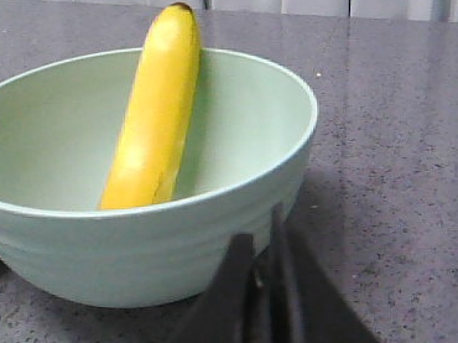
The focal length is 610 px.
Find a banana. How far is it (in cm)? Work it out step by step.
Position in the image: (155, 130)
Opposite edges: (129, 102), (191, 119)
Span in the image = sqrt((191 - 129)^2 + (119 - 102)^2) = 64 px
Physical span: about 4.0 cm
Distance from the camera = focal length * physical span / span in the image = 610 * 4.0 / 64 = 38.1 cm
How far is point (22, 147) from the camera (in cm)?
38.5
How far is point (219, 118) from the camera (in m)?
0.424
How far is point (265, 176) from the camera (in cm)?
27.5
